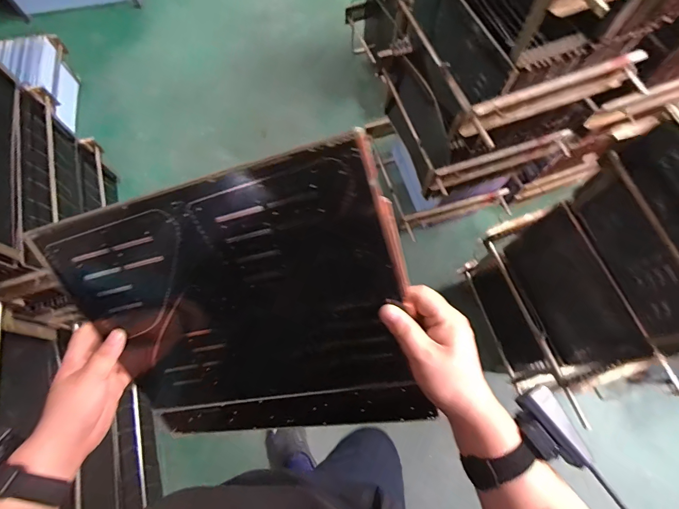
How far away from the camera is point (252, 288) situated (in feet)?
1.25

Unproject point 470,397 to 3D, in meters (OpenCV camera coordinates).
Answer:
(0.118, 0.129, 0.331)

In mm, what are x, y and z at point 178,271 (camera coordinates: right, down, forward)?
(-170, 18, 388)

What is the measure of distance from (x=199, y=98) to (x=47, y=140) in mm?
827

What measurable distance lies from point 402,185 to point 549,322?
2.703ft

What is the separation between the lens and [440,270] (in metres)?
1.44

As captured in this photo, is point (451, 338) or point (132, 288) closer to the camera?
point (451, 338)

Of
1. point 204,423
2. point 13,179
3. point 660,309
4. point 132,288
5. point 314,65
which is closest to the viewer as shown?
point 132,288

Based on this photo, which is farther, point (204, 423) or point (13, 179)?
point (13, 179)

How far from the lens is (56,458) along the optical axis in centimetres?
36.5

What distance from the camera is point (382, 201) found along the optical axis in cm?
32.2

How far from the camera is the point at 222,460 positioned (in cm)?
116.4

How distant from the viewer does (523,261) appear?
1101 millimetres

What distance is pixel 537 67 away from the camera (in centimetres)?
71.0

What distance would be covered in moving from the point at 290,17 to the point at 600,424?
2161 mm

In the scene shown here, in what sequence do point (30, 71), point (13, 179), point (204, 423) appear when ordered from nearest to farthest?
point (204, 423), point (13, 179), point (30, 71)

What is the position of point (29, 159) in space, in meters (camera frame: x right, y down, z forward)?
(-0.880, -0.270, 1.044)

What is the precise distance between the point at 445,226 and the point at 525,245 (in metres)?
0.43

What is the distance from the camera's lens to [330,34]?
5.681 ft

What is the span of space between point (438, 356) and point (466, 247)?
1181 millimetres

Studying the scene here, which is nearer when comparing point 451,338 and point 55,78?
point 451,338

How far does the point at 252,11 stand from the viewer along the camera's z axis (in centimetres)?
178.7

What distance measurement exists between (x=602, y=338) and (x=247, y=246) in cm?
99.3
